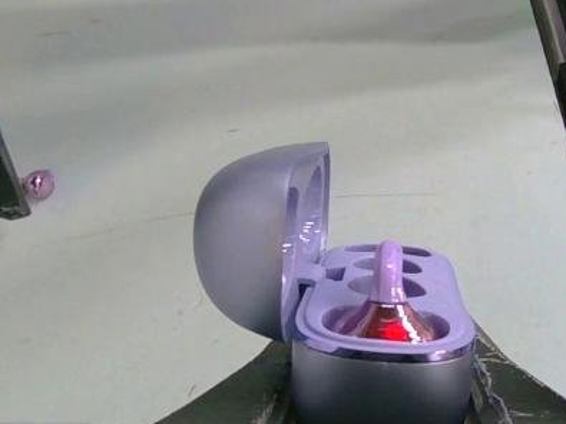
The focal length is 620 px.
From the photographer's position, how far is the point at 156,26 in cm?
53.2

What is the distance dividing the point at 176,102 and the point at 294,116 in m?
0.090

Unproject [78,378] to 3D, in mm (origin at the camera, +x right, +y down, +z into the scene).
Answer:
(-113, 95, 369)

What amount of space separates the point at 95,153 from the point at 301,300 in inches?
15.51

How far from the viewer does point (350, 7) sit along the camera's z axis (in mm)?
509

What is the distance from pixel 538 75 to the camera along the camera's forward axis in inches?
17.20

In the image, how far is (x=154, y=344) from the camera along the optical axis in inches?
14.61

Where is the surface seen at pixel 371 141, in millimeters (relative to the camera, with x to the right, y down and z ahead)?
(63, -49, 428)

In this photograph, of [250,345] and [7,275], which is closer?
[250,345]

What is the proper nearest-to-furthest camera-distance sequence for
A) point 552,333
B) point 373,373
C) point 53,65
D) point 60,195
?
point 373,373 < point 552,333 < point 60,195 < point 53,65

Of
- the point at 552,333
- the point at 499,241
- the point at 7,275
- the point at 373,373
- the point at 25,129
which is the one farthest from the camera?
the point at 25,129

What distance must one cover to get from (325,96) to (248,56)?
7.7 cm

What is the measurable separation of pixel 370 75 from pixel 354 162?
83 mm

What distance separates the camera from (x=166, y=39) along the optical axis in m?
0.521

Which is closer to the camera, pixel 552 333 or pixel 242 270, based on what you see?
pixel 242 270

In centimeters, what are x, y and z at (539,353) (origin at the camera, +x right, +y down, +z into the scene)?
(14.3, 7.9, 32.3)

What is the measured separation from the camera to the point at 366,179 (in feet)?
1.345

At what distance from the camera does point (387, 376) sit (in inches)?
3.19

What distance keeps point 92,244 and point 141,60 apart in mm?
166

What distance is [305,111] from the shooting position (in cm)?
45.4

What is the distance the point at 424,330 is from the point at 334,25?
446mm

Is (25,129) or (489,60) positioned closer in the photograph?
(489,60)

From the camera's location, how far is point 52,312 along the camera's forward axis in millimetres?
397
